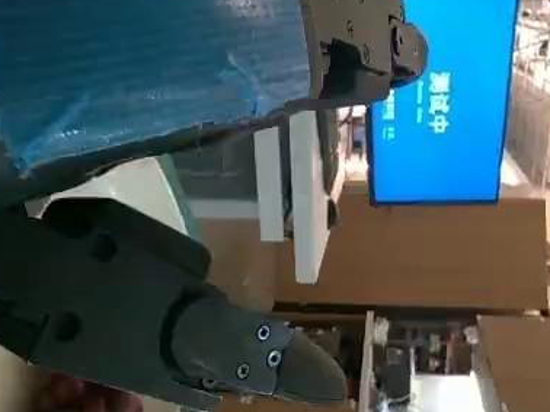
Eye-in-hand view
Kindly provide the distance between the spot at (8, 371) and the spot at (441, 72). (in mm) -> 1200 mm
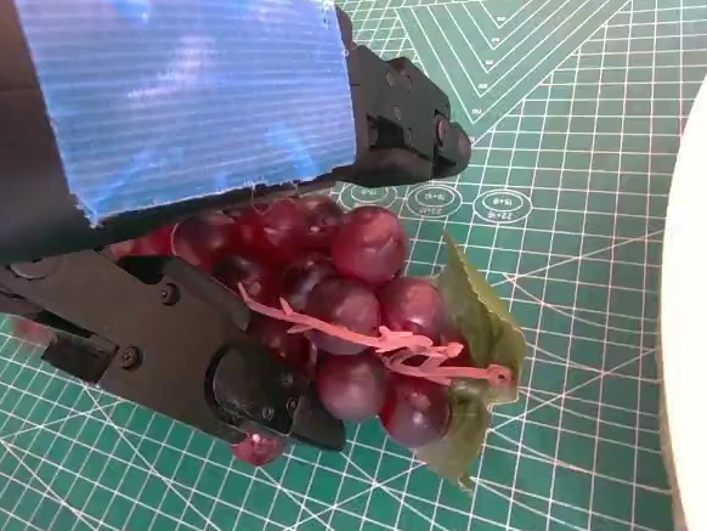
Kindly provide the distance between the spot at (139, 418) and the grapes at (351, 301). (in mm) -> 111 mm
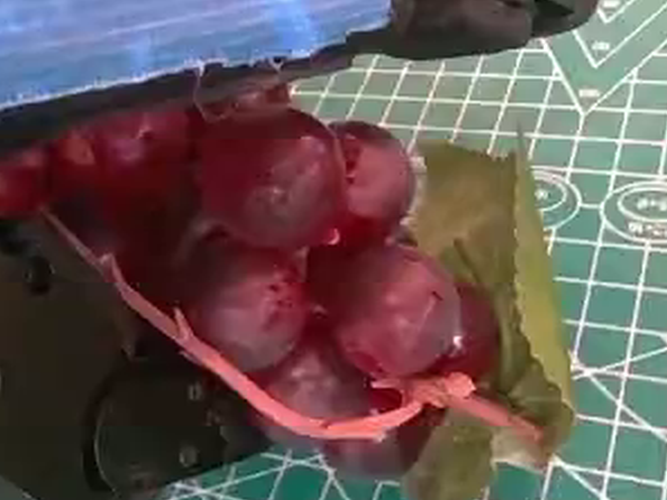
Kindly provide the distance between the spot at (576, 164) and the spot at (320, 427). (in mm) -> 104 mm
